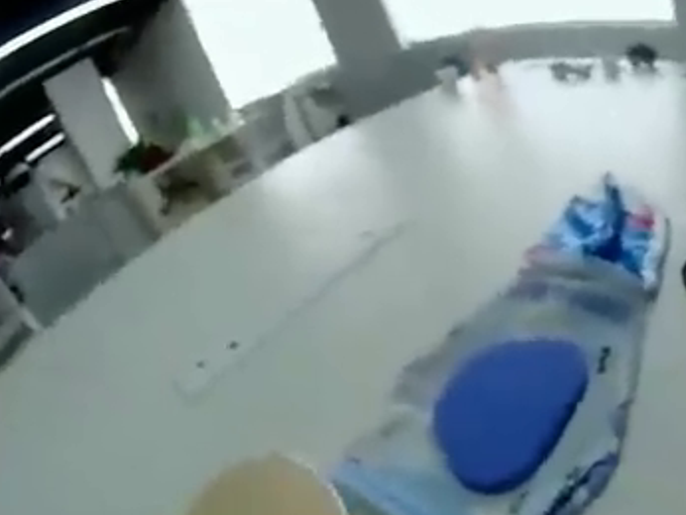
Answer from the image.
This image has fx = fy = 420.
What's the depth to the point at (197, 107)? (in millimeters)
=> 4651
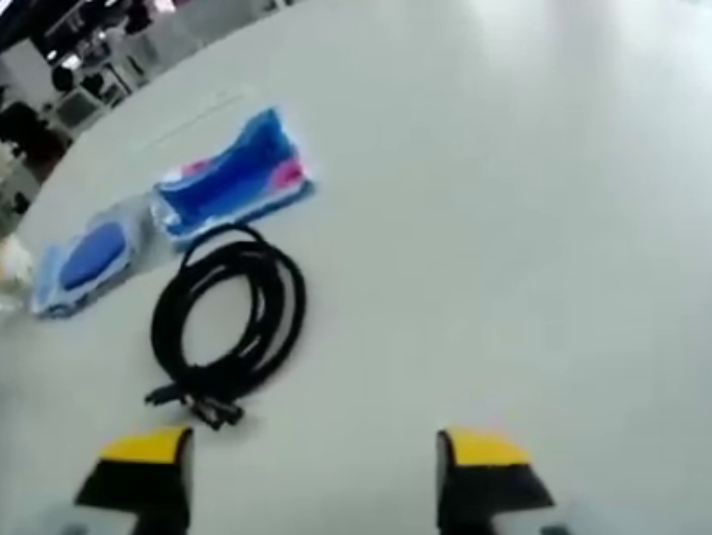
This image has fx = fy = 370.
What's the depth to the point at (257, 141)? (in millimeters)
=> 267
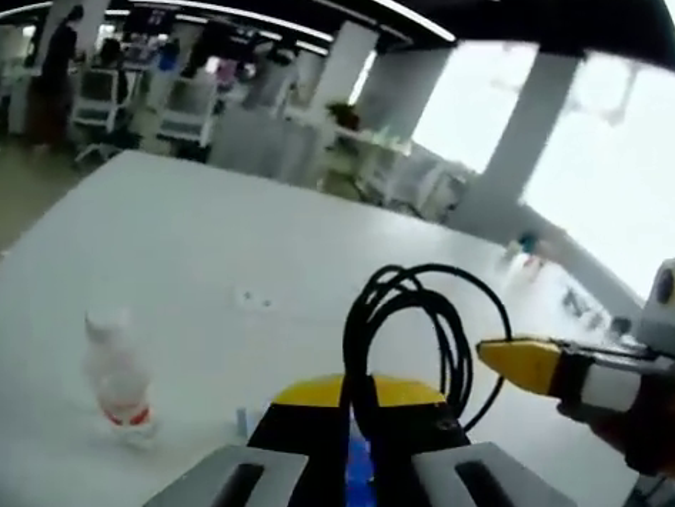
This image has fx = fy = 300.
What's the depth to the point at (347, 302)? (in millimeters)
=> 568
